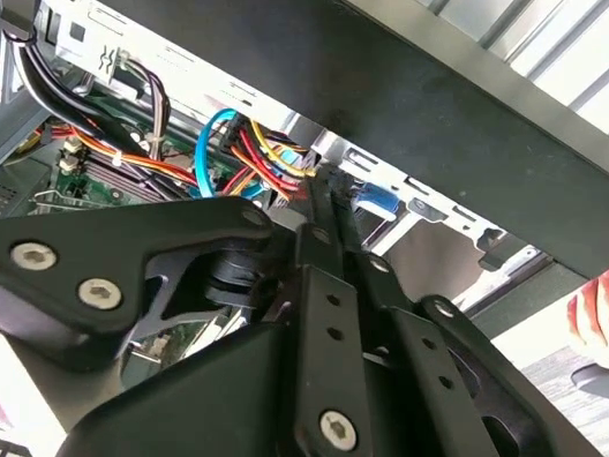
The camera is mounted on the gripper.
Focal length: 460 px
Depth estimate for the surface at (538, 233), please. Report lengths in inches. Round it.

Close to 7 inches.

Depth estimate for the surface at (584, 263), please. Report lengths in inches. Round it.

Close to 7 inches.

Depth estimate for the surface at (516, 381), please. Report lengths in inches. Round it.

Close to 4 inches.

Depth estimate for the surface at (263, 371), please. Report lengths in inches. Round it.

Close to 3 inches.

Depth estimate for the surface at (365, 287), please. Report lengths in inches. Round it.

Close to 4 inches.

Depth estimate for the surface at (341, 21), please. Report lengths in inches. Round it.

Close to 5 inches.

